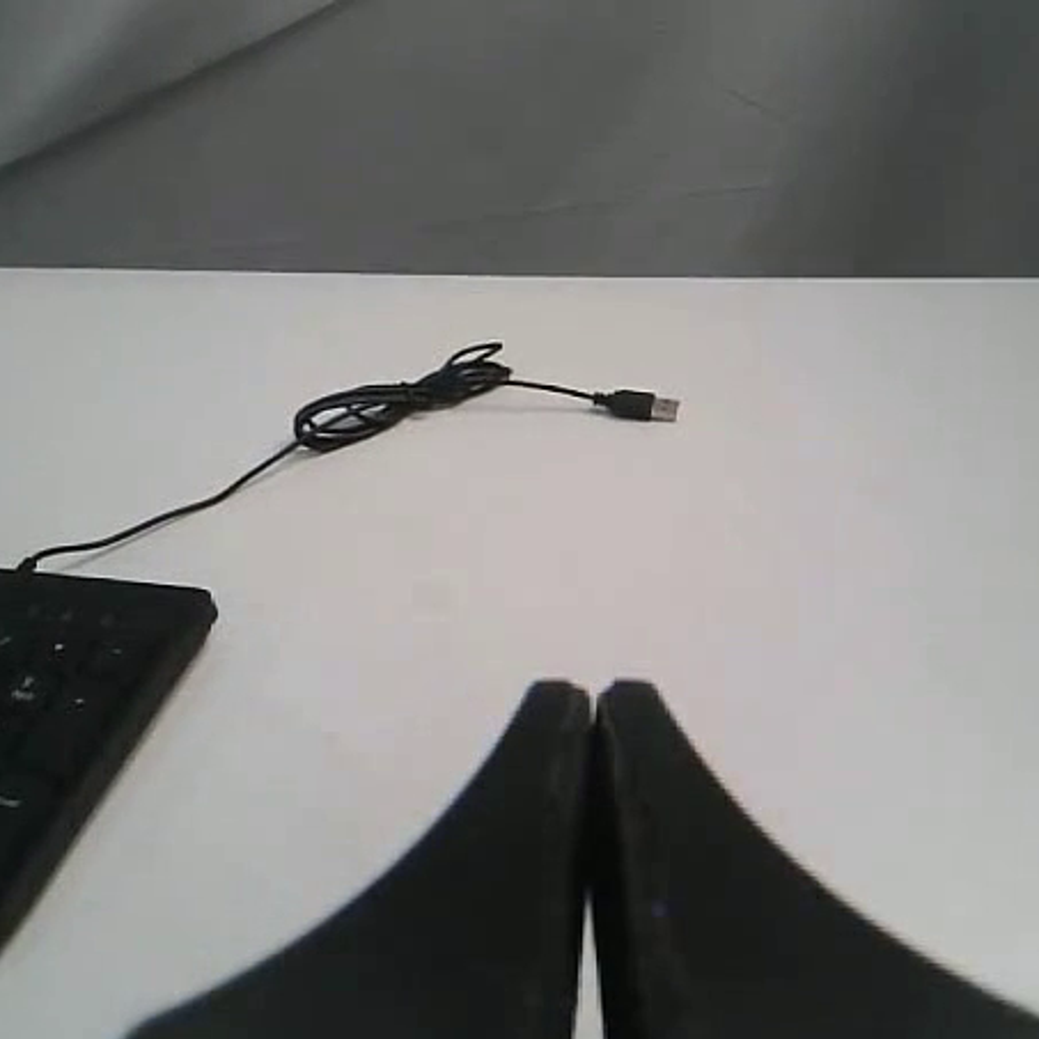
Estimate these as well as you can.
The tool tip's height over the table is 6.1in.
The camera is 9.9in above the table.
